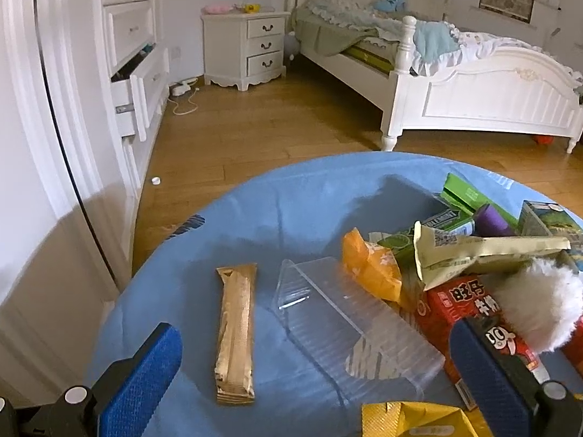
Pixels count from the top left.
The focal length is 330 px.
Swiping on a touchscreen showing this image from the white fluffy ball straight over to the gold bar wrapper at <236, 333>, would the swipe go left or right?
left

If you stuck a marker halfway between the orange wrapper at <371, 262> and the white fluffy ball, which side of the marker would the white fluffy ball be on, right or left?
right

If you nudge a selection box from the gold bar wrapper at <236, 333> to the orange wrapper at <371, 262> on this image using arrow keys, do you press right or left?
right

